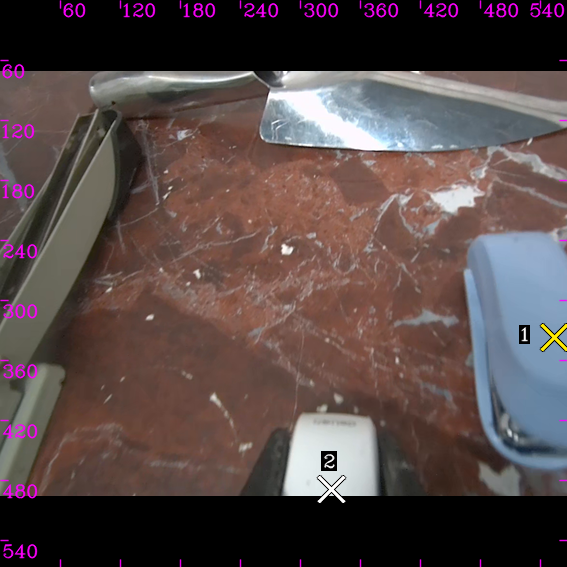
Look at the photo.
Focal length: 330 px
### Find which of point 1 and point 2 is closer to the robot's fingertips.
point 2

